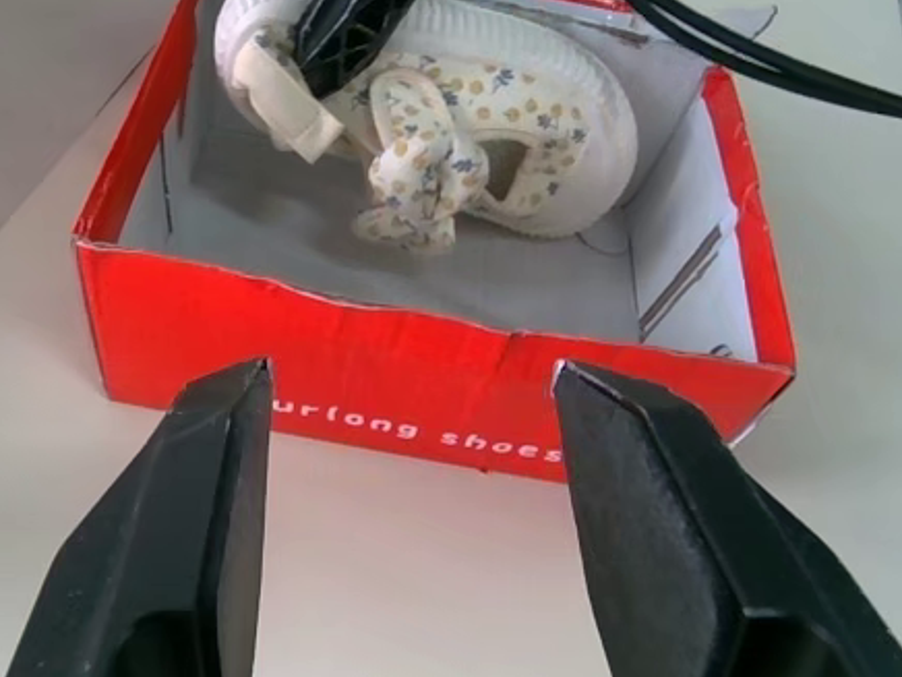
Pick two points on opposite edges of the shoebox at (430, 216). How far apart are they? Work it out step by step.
Real span ≈ 20.0 cm
Edges: (121, 134), (785, 310)
Span in pixels = √((785 − 121)² + (310 − 134)²) = 687 px
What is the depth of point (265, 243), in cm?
31.3
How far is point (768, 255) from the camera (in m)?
0.241
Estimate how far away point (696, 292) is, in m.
0.277
